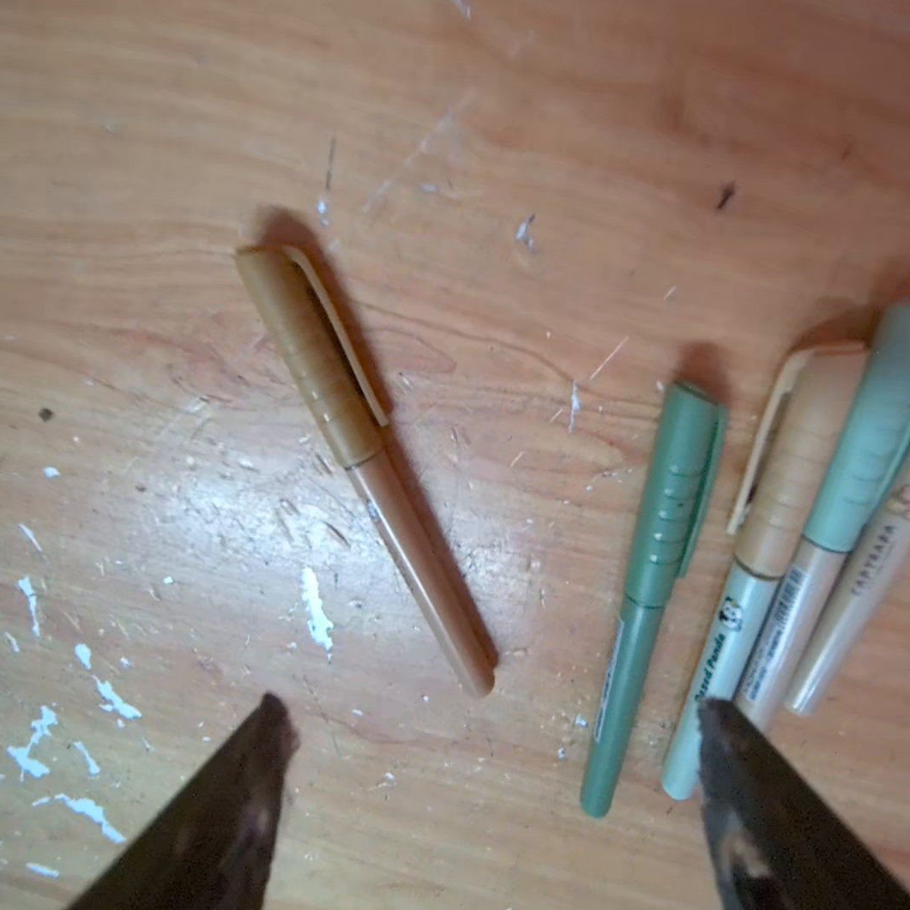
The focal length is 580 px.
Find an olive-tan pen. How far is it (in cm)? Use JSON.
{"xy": [274, 268], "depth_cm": 14.2}
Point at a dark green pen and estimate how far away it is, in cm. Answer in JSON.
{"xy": [680, 479], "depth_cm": 14.5}
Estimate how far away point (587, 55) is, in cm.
12.9
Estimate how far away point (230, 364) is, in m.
0.163
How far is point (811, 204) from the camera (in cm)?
13.3
